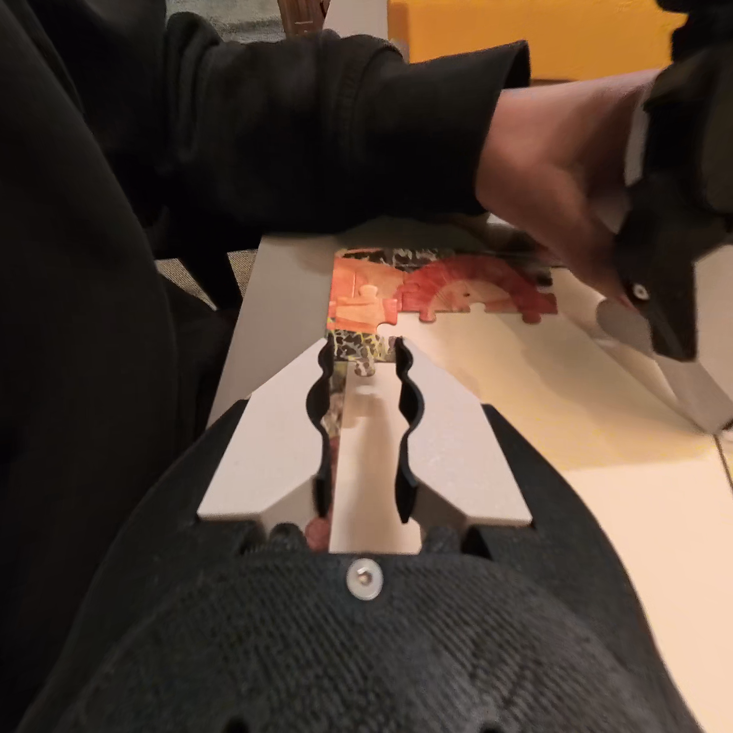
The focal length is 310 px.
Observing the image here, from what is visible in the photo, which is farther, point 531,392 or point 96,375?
point 531,392

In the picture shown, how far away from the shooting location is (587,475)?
0.152 meters

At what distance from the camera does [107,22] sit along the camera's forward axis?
6.55 inches

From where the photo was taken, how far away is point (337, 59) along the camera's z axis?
168 mm

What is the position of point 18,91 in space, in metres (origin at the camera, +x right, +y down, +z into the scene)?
(-0.126, -0.099, 0.111)

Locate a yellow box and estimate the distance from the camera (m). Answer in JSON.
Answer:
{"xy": [535, 36], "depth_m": 0.237}

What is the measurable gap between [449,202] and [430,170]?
0.069ft

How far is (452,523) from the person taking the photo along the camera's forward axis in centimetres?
6.5

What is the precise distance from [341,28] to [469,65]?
29.1 centimetres

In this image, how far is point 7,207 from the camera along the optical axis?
0.114 m

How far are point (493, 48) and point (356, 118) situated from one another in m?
0.072

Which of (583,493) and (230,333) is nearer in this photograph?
(583,493)

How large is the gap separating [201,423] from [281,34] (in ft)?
7.579

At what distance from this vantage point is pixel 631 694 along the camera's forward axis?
3.9cm

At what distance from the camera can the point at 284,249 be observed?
22.4cm

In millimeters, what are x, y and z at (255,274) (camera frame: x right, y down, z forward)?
(-79, -65, 218)

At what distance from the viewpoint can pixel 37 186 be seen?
11.9 centimetres
